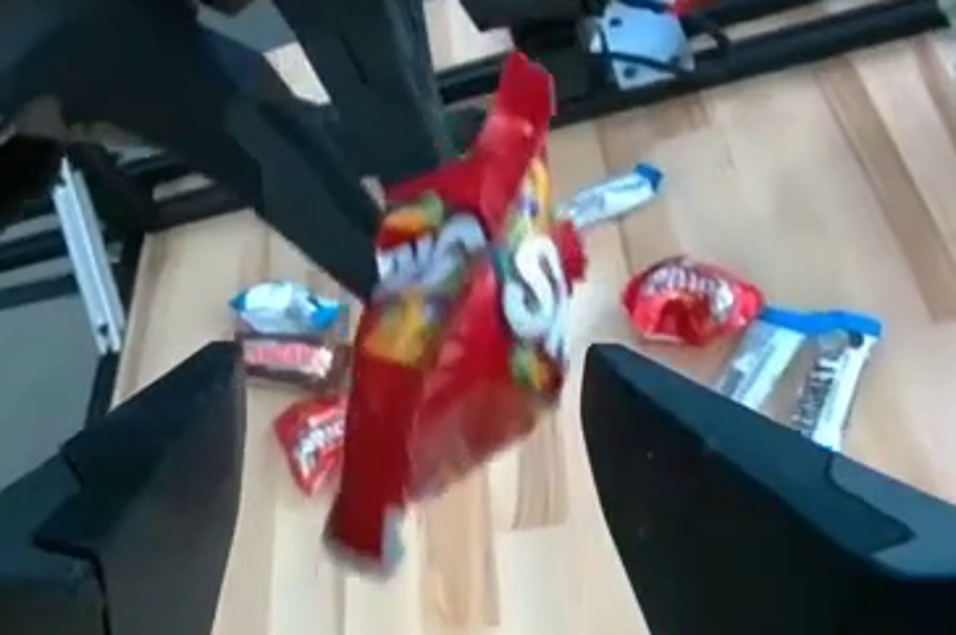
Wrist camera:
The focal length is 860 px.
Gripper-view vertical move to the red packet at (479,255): up
